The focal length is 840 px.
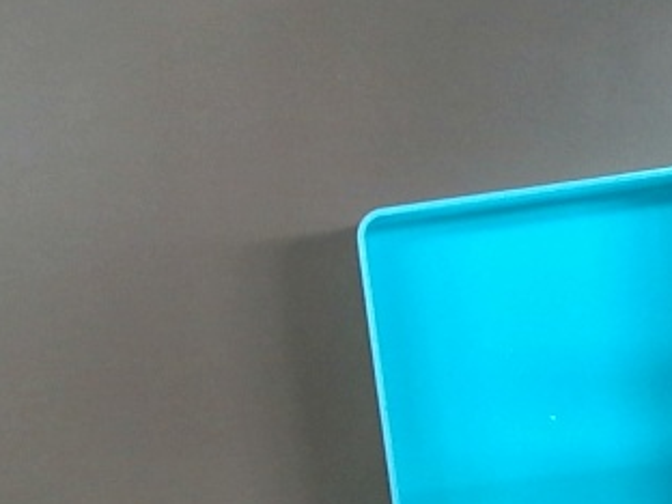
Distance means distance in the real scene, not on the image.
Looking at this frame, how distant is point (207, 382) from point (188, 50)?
222 millimetres

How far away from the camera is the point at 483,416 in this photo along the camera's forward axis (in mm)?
572

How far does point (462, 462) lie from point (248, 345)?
16.7cm

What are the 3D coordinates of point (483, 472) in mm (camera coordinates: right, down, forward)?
(101, 152, 573)

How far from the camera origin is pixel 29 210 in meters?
0.549

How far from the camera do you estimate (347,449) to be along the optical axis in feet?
1.863

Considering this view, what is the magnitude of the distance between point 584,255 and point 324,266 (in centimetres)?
17.4

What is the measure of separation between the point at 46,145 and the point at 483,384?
0.335 metres

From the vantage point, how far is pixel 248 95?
0.554 metres

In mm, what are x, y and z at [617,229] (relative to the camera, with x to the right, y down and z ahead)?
(186, -14, 571)

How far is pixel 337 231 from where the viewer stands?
22.09 inches

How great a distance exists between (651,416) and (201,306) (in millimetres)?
316

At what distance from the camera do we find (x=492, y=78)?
22.13 inches

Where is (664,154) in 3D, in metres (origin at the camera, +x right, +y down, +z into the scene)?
(0.216, -0.064, 0.570)

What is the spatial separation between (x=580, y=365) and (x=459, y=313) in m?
0.090

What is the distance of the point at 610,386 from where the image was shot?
0.576m

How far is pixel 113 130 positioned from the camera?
550 millimetres

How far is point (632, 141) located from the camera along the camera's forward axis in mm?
569
